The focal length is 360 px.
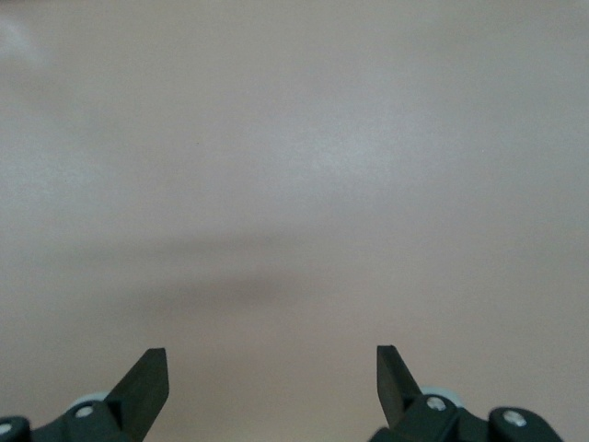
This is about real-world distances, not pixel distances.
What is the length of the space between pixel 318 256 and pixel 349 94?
0.291 meters

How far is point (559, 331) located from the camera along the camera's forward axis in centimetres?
66.8

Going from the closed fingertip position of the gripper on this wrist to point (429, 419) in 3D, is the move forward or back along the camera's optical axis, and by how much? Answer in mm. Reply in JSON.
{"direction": "back", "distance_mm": 65}

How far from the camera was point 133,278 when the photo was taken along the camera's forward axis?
649 mm

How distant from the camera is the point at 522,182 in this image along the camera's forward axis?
2.095 ft

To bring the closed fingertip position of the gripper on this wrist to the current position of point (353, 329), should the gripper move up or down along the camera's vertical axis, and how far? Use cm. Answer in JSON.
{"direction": "down", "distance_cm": 13.9}

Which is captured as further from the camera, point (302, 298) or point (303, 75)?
point (302, 298)

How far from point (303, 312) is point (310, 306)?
18mm

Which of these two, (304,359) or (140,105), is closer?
(140,105)

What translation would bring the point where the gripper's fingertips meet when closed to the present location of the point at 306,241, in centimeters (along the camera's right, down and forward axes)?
(2.9, -2.5, 48.2)

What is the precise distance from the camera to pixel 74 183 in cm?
63.2

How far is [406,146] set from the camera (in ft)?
2.070

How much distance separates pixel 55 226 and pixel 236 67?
43.2cm

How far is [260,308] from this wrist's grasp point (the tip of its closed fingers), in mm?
507

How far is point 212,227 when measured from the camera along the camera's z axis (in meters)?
0.642

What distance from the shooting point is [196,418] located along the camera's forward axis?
2.225 feet

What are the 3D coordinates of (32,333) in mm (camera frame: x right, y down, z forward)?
(-492, 207, 657)

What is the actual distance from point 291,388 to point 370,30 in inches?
26.09

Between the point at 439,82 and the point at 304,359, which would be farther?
the point at 304,359

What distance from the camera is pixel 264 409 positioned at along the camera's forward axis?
678 millimetres

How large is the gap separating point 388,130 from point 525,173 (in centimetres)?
26.2

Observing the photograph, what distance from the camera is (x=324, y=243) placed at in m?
0.647

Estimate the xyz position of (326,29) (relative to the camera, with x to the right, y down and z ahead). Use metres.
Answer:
(0.051, -0.331, 0.609)

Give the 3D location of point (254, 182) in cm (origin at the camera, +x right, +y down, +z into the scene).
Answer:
(-7.5, -7.1, 63.5)

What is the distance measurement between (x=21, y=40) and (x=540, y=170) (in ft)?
3.078
